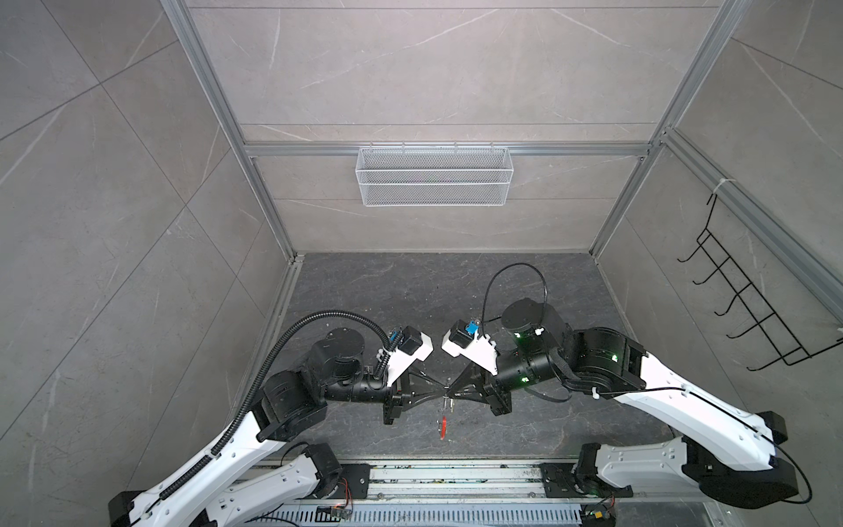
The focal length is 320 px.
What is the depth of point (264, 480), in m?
0.566
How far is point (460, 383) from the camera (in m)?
0.520
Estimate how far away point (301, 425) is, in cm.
43.5
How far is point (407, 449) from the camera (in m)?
0.798
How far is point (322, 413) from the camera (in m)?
0.452
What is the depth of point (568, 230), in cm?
120.1
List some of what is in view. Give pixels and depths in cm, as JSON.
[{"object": "aluminium base rail", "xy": [404, 493], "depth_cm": 74.2}]
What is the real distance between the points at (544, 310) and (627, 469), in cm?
39.4
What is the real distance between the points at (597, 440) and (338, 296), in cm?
86.8
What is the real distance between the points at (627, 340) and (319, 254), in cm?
106.7
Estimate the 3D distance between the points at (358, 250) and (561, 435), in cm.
91.7
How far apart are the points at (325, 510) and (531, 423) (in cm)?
53.4
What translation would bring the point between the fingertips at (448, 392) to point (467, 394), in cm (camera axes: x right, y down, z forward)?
3.1, -0.3, -1.5
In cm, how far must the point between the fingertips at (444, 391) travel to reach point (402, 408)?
7.6
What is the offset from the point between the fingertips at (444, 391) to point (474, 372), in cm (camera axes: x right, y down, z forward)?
4.4, -4.5, -4.5
